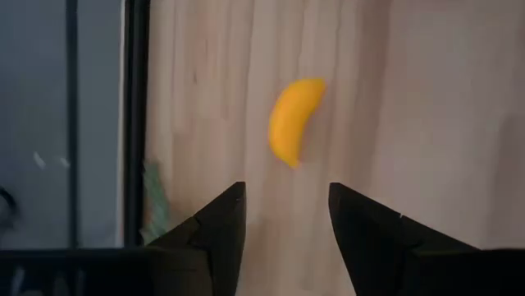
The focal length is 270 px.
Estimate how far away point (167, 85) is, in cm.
32.1
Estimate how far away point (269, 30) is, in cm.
28.8
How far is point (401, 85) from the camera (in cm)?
26.4
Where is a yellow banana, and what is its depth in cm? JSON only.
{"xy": [299, 98], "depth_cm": 26.0}
